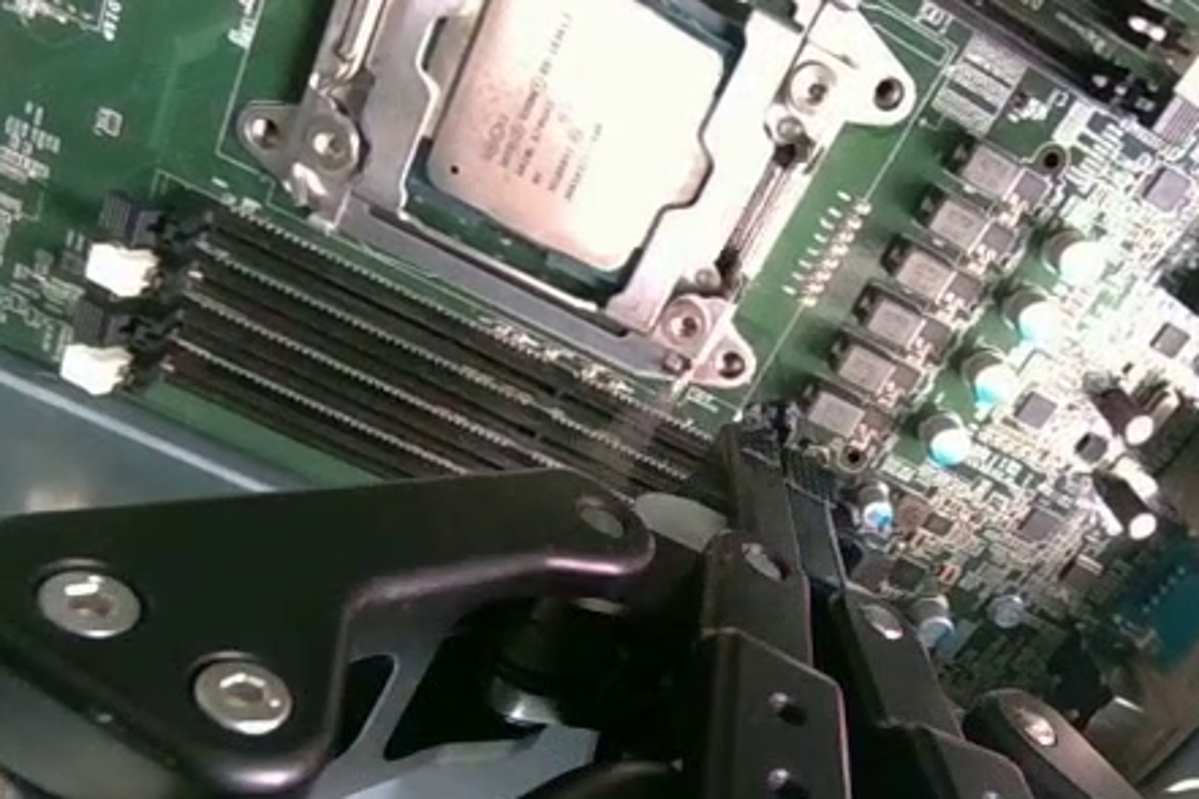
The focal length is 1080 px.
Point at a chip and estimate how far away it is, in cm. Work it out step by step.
Location: (577, 112)
Edges: (466, 63), (706, 178)
Size in the image = √((706 - 466)² + (178 - 63)²) = 266 px
Real size ≈ 4.4 cm
Depth = focal length × real size / size in the image = 1080 × 4.4 / 266 = 17.9 cm
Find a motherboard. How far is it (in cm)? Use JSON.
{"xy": [999, 202], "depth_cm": 19.4}
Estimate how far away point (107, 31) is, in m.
0.18
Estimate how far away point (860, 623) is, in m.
0.12
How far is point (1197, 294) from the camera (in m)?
0.20
